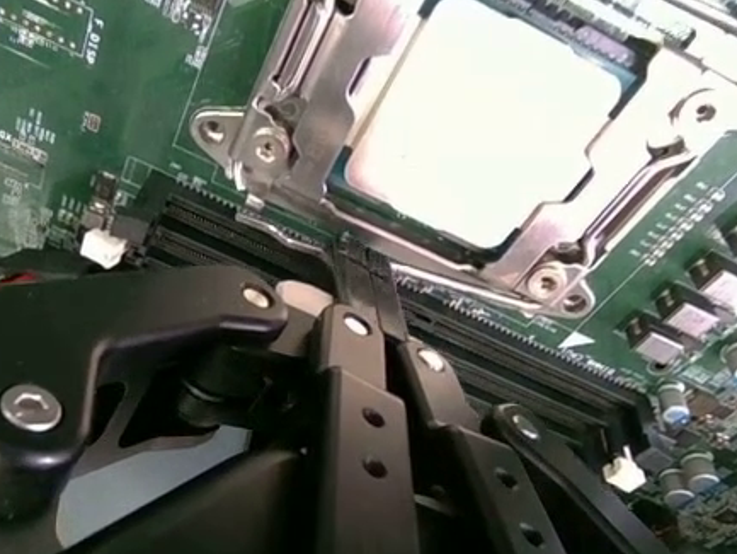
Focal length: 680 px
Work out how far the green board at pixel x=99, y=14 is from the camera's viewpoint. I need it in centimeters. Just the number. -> 13.1
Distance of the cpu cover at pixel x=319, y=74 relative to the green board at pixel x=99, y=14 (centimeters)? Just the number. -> 4.6
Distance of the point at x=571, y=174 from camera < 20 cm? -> yep
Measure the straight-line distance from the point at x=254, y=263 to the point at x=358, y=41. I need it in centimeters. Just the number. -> 5.9
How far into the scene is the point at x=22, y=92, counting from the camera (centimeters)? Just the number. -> 14.2
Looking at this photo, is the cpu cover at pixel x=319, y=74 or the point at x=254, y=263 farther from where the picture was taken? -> point at x=254, y=263
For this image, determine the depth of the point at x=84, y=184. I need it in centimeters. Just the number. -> 15.6
